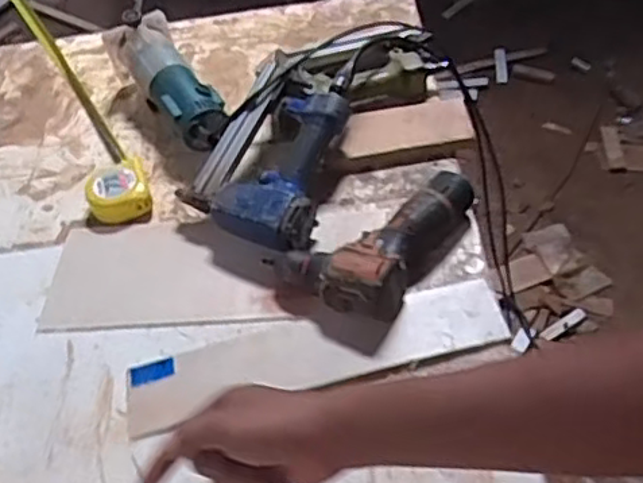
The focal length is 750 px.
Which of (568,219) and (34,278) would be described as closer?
(34,278)

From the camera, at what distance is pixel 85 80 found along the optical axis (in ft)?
3.65

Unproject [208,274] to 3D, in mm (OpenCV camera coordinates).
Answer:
(-123, 36, 831)

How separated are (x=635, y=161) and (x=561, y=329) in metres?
0.59

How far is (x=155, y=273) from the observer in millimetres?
843

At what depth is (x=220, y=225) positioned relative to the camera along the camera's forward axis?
2.802 feet

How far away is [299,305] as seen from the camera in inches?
30.75

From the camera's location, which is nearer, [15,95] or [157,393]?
[157,393]

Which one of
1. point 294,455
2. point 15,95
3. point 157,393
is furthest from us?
point 15,95

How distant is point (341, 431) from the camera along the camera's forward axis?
0.50 metres

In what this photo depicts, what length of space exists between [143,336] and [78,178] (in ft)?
0.93

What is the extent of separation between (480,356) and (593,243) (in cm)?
115.8

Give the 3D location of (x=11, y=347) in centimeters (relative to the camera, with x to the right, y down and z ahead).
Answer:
(-32.4, 11.1, 81.0)

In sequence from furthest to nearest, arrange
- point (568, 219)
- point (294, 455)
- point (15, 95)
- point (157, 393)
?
point (568, 219) > point (15, 95) > point (157, 393) > point (294, 455)

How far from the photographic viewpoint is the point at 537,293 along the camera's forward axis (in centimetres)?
166.4

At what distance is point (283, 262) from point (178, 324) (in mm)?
129

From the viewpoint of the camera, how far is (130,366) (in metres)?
0.77

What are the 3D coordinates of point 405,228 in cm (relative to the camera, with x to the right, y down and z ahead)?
(8.6, -1.3, 77.5)

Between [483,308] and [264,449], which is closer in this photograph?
[264,449]

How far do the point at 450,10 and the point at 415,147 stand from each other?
5.253ft

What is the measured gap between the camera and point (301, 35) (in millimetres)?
1096

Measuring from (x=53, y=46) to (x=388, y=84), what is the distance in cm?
53.0

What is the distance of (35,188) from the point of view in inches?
38.11
